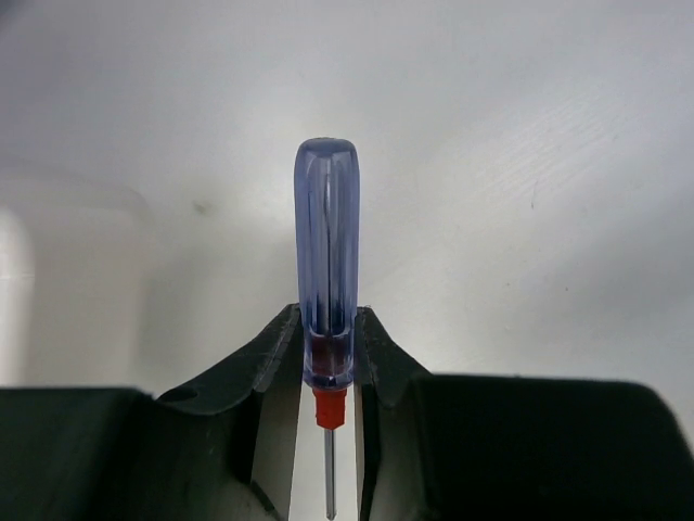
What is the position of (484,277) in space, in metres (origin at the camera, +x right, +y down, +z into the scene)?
(0.114, 0.008, 0.342)

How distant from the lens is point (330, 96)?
0.35 meters

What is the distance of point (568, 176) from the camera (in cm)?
32.5

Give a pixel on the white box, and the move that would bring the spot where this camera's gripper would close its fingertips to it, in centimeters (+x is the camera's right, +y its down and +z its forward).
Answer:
(65, 283), offset (-26.6, -0.1, 26.1)

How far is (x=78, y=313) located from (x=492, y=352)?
0.39 meters

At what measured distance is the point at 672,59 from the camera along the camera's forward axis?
30.7 cm

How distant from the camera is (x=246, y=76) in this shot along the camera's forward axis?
0.36 metres

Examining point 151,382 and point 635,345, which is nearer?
point 635,345

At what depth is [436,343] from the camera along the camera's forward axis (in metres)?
0.35

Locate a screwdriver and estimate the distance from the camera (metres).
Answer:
[326, 261], 0.131 metres

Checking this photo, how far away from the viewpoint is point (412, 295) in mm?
353

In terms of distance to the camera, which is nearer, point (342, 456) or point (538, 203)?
point (538, 203)

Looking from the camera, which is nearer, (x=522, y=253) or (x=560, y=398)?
(x=560, y=398)

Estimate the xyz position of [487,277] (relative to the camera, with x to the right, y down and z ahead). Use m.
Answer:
(0.117, 0.008, 0.341)

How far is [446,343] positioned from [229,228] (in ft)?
0.70

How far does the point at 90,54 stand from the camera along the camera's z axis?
389 mm

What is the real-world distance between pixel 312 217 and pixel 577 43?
0.31 meters

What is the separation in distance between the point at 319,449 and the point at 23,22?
48.7 cm

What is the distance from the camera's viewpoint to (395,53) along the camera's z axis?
34.1cm
